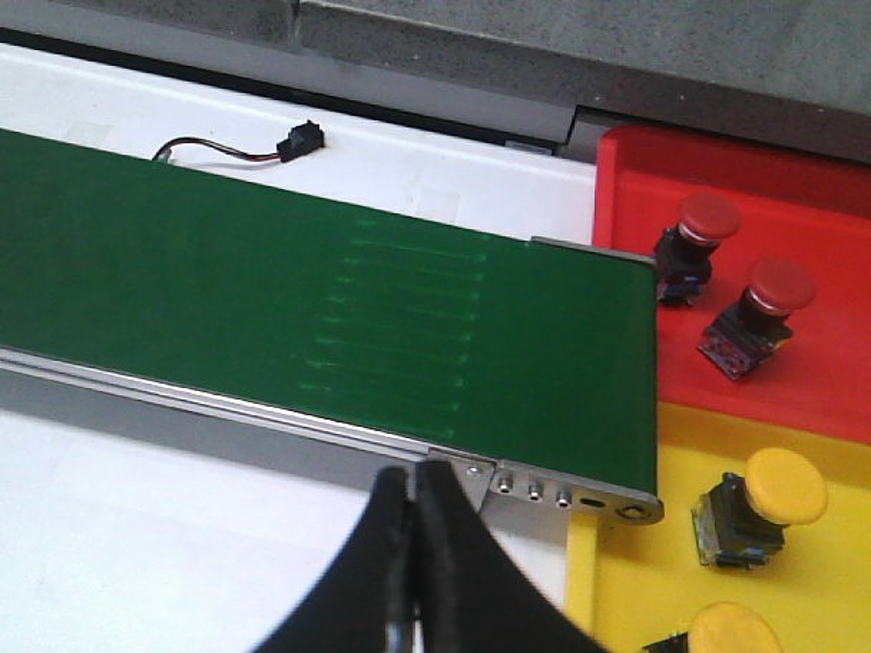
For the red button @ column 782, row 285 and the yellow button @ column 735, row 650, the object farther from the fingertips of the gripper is the red button.
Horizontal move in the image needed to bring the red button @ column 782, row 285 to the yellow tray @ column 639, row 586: left.
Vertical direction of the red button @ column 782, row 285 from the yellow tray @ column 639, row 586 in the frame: up
